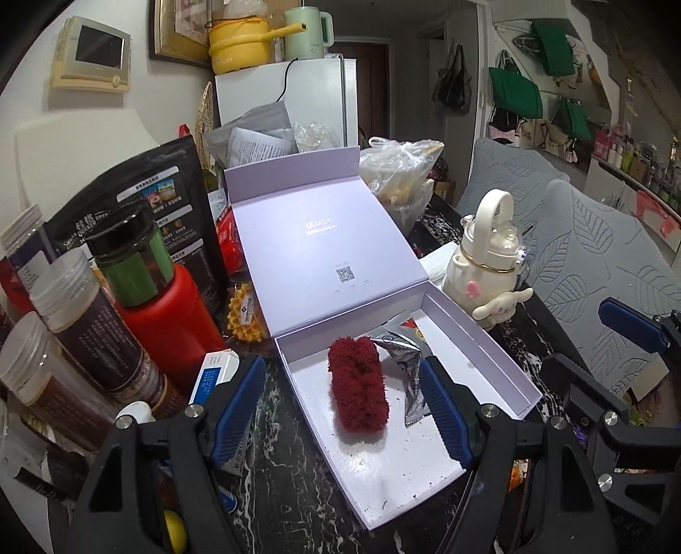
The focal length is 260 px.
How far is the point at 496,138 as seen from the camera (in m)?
1.372

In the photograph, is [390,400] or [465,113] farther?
[465,113]

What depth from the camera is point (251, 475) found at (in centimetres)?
21.2

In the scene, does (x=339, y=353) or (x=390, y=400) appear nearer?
(x=339, y=353)

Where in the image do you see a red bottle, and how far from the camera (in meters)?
(166, 315), 0.199 meters

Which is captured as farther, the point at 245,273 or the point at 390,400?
the point at 245,273

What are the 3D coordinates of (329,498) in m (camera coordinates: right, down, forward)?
(-0.010, 0.207, 0.196)

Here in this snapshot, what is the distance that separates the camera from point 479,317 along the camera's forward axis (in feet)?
0.900

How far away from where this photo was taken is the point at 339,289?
32.1 centimetres

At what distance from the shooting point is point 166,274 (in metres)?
0.200

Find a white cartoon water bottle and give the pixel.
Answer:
[490,260]

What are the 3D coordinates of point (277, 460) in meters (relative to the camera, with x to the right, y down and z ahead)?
(-0.065, 0.182, 0.228)

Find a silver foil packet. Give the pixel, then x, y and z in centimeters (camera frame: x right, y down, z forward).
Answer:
(409, 362), at (7.5, 8.0, 26.7)

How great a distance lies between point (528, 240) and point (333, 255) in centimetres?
47.5

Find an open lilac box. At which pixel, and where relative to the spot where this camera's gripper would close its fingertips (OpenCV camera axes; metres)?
(490, 354), offset (0.183, 0.045, 0.141)

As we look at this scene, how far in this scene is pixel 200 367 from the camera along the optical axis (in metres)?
0.248

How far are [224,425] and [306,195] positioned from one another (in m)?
0.369

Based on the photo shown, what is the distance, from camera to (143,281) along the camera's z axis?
0.582 ft

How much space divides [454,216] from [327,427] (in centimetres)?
60.5

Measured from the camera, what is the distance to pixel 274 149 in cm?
43.5

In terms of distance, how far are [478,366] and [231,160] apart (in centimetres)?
57.4
